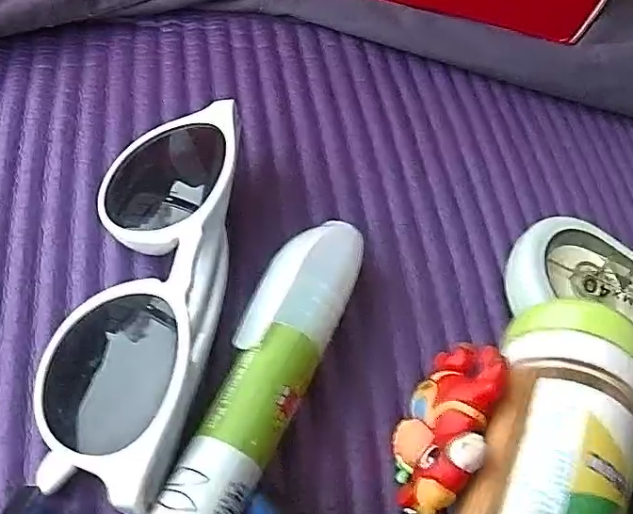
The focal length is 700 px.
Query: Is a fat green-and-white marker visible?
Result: yes
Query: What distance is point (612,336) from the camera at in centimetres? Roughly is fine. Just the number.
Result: 17
